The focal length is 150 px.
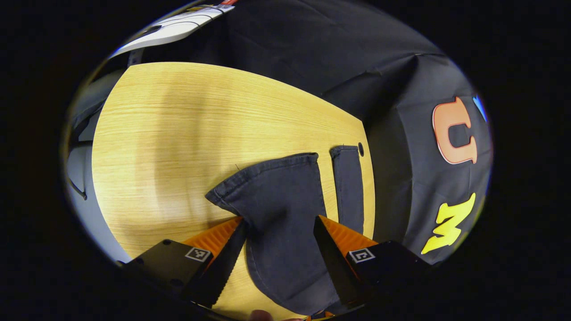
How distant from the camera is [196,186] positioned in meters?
0.12

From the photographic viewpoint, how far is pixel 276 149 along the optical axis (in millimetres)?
205

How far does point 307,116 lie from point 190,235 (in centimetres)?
28.9

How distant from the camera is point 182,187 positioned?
0.11 meters

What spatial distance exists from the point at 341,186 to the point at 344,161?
0.07 meters

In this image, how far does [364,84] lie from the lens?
488 millimetres

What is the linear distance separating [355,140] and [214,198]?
45.4 centimetres

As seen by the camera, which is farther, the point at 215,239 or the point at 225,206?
the point at 225,206

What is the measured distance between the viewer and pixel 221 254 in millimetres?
72

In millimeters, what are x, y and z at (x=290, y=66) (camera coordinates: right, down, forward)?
(23, -523, 520)

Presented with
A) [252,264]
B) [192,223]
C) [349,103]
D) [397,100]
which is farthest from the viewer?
[349,103]

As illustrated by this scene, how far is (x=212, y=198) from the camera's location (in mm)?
131

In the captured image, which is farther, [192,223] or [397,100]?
[397,100]

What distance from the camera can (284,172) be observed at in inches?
7.95

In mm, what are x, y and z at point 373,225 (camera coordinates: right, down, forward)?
(427, 339, 538)

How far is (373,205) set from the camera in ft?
1.72

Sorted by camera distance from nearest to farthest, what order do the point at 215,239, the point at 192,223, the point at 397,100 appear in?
the point at 215,239, the point at 192,223, the point at 397,100

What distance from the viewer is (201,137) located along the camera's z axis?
13.5 centimetres

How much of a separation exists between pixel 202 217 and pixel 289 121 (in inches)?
8.08

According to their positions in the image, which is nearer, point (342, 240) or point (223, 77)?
point (342, 240)

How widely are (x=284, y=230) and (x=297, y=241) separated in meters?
0.04

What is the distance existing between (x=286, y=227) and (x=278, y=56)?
733mm

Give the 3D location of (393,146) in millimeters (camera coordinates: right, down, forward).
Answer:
(452, -83, 470)
